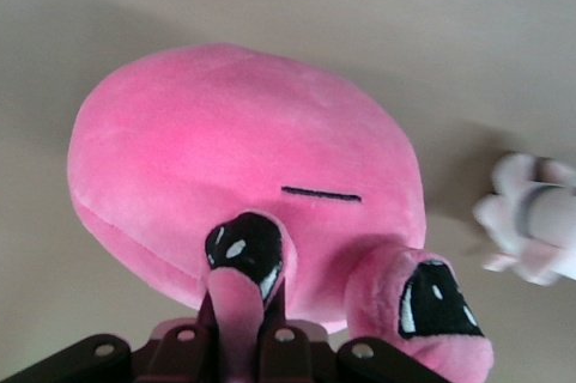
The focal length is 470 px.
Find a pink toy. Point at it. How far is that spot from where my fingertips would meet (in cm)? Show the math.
Where the fingertips would meet: pixel (246, 318), depth ≈ 16.4 cm
Pink toy: pixel (236, 170), depth ≈ 17.3 cm
Ahead = object depth − fingertip depth = 17.3 − 16.4 = 0.9 cm
Right of the fingertips ≈ -0.4 cm
Down from the fingertips ≈ -5.2 cm
Total distance = √(ahead² + right² + down²) = √(0.9² + (-0.4)² + (-5.2)²) = 5.3 cm
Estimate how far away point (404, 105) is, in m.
0.504
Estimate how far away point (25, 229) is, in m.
0.504
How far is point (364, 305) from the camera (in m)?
0.156
